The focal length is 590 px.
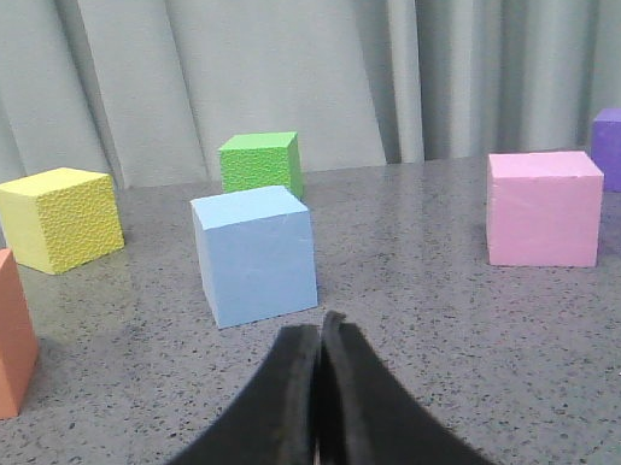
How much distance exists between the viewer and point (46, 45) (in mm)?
586

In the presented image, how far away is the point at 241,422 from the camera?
0.08 metres

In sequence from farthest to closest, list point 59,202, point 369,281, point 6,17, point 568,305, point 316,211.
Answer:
point 6,17
point 316,211
point 59,202
point 369,281
point 568,305

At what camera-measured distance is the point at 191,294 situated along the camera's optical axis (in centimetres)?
37.8

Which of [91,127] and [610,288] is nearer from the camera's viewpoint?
[610,288]

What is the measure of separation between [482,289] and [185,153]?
0.39 m

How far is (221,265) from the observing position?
0.32m

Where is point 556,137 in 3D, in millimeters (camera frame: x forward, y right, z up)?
(659, 274, 106)

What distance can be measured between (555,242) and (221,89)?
39.0cm

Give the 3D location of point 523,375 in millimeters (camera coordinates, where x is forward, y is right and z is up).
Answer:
(270, 97, -65)

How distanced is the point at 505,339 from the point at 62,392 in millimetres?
219

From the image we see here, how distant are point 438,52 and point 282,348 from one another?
23.44 inches

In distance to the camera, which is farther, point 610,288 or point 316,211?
point 316,211

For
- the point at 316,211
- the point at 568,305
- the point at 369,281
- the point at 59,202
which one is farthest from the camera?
the point at 316,211

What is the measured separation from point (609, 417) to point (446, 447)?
201 mm

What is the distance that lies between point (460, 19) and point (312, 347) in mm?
585

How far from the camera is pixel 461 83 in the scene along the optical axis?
2.106 feet

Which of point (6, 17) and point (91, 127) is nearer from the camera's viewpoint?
point (6, 17)

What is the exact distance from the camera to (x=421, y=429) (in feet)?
0.26

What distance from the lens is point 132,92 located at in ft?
1.99

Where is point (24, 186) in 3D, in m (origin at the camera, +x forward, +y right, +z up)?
(0.434, -0.207, 0.034)

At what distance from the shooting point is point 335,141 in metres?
0.65

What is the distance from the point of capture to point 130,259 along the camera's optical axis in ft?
1.46
